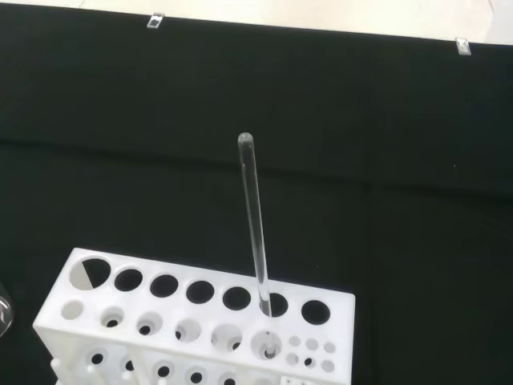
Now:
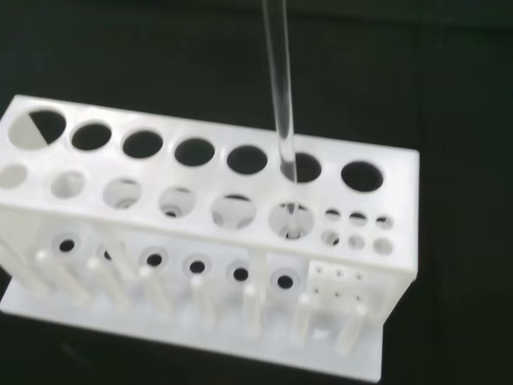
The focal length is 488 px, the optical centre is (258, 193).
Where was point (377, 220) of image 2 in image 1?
[325, 346]
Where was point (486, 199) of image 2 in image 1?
[417, 324]
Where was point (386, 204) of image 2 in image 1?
[331, 334]
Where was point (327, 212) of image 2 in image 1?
[291, 339]
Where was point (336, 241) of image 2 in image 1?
[296, 362]
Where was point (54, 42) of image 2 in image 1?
[92, 191]
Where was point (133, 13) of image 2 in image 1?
[153, 168]
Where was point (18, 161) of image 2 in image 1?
[77, 298]
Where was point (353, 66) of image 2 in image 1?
[319, 214]
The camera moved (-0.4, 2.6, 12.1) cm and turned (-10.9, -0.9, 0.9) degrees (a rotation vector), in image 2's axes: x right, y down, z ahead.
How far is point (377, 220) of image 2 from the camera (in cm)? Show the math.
Match in image 1: (325, 346)
Lens distortion: small
Corrected for the turn = (325, 346) rotated by (10.9, 0.9, -0.9) degrees = (332, 248)
Disparity in x = 332 − 377 = -45 px
Pixels from centre = 332 − 258 = 74 px
Depth = (focal length × move right − pixels from centre × move ahead) ÷ disparity = (488 × (-0.4) − 74 × 12.1) ÷ (-45) = (-195.2 − 895.4) ÷ (-45) = -1090.6 ÷ (-45) = 24.2 cm
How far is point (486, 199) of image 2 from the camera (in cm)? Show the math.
Match in image 1: (417, 324)
Lens distortion: small
Corrected for the turn = (417, 324) rotated by (10.9, 0.9, -0.9) degrees = (422, 226)
Disparity in x = 422 − 486 = -64 px
Pixels from centre = 422 − 258 = 164 px
Depth = (focal length × move right − pixels from centre × move ahead) ÷ disparity = (488 × (-0.4) − 164 × 12.1) ÷ (-64) = (-195.2 − 1984.4) ÷ (-64) = -2179.6 ÷ (-64) = 34.1 cm
